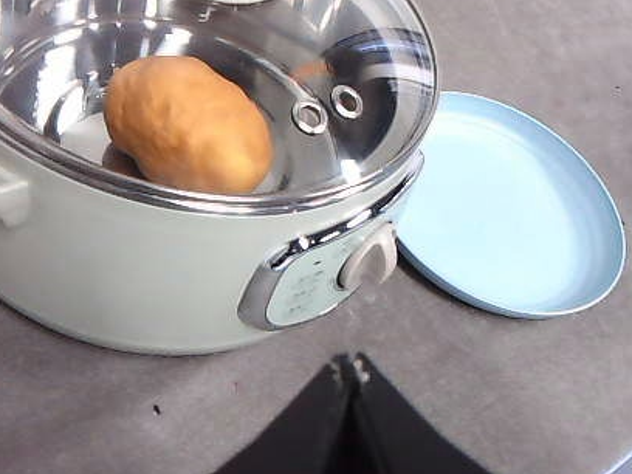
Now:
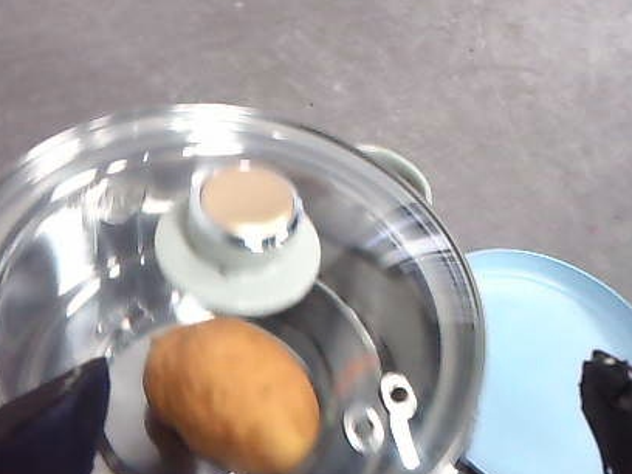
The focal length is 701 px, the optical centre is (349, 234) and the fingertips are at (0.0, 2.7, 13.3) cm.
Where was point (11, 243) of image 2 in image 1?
out of view
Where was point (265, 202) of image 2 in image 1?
out of view
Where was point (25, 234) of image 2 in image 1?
out of view
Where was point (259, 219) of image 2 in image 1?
out of view
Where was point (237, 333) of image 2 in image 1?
[200, 68]
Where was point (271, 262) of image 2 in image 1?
out of view
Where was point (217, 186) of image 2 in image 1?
out of view
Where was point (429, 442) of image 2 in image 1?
[376, 162]
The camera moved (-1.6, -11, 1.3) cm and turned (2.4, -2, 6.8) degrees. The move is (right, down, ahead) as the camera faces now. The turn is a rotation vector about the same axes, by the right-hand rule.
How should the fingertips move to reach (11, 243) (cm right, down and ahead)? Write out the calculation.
Same point in image 1: out of view, so can't triangulate
Depth by eye: about 31.4 cm
Right of the camera = (x - centre x) * depth / focal length = (11 - 349) * 31.4 / 701 = -15.1 cm
Down from the camera = (y - centre y) * depth / focal length = (243 - 234) * 31.4 / 701 = 0.4 cm
Offset = (right, down, depth) - fingertips = (-15.1, 0.4, 31.4) - (0.0, 2.7, 13.3) = (-15.1, -2.3, 18.1) cm
Is that point where the fingertips would close? no
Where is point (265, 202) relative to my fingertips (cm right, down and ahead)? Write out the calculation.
Same point in image 1: out of view, so can't triangulate
Depth by eye: about 28.9 cm
Right of the camera = (x - centre x) * depth / focal length = (265 - 349) * 28.9 / 701 = -3.5 cm
Down from the camera = (y - centre y) * depth / focal length = (202 - 234) * 28.9 / 701 = -1.3 cm
Offset = (right, down, depth) - fingertips = (-3.5, -1.3, 28.9) - (0.0, 2.7, 13.3) = (-3.5, -4.0, 15.6) cm
Is that point where the fingertips would close? no
